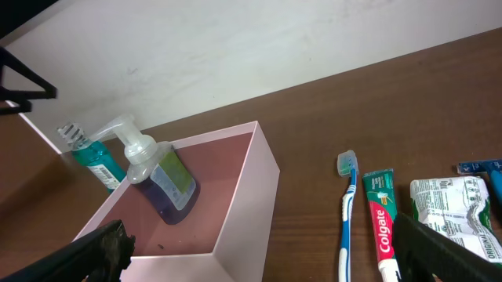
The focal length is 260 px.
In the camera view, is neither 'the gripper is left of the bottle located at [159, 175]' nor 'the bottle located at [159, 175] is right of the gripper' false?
No

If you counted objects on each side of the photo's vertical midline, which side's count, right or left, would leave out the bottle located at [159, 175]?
Right

